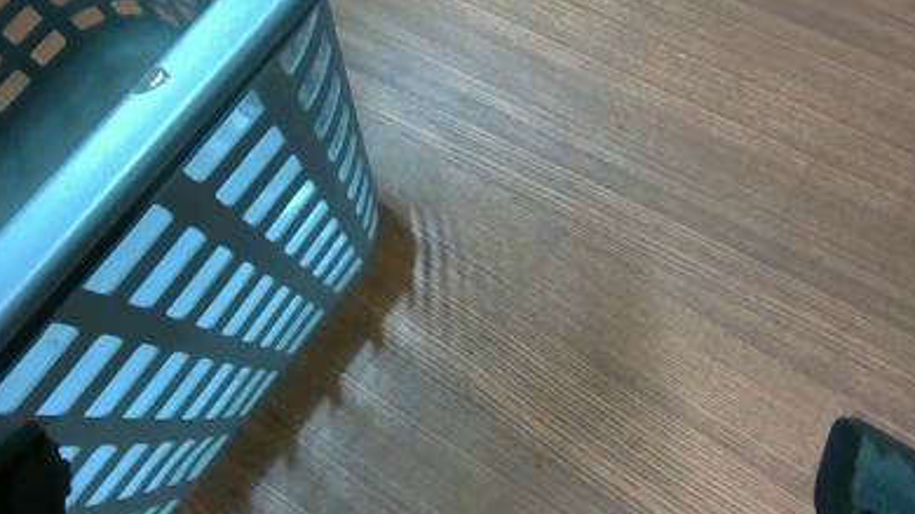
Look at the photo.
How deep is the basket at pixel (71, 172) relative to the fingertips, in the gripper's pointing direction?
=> approx. 62 mm
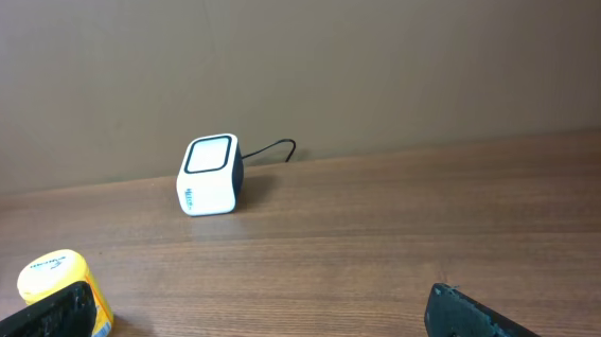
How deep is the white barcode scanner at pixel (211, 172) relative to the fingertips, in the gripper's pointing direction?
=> approx. 401 mm
